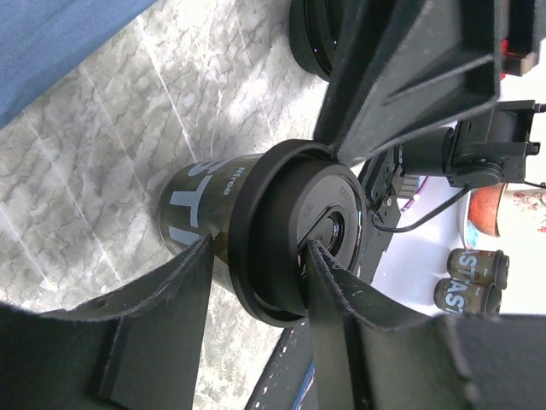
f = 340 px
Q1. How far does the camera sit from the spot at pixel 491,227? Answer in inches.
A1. Somewhere near 28.4 inches.

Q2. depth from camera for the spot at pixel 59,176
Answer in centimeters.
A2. It's roughly 16.2 centimeters from the lens.

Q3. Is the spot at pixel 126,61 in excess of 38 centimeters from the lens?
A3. no

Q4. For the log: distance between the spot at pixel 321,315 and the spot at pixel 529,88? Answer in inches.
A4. Just about 27.9 inches.

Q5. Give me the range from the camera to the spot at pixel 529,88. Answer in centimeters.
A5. About 59.0 centimeters.

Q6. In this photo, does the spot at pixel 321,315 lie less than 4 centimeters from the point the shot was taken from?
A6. no

